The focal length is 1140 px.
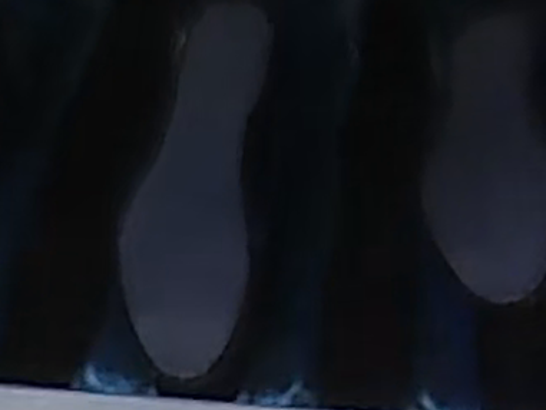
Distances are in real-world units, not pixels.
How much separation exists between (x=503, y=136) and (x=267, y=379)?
19.8cm

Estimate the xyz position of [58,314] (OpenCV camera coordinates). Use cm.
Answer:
(-13.1, 6.7, 70.8)

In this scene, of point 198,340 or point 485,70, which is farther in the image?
point 485,70

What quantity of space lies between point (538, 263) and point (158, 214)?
0.223m

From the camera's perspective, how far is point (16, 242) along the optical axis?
724mm

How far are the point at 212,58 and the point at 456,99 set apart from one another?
0.515 ft

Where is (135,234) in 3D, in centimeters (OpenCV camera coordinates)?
(-8.0, 1.7, 67.4)

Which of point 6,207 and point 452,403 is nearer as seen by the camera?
point 452,403

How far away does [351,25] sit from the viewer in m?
0.842

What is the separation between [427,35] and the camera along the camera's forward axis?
0.793 meters

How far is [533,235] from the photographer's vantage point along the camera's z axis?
61.2 centimetres

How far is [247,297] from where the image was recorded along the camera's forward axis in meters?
0.653

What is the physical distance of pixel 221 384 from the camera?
2.110 feet

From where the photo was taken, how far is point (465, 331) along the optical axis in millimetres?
655

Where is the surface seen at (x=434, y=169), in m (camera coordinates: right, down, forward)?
(0.098, -0.021, 0.679)

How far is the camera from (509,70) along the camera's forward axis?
2.337 ft

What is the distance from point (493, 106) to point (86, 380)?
0.291 meters

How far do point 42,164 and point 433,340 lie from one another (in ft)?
0.932

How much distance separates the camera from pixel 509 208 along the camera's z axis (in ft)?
2.061

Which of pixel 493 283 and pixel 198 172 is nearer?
pixel 493 283

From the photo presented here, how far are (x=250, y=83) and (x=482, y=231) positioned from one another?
0.174 m
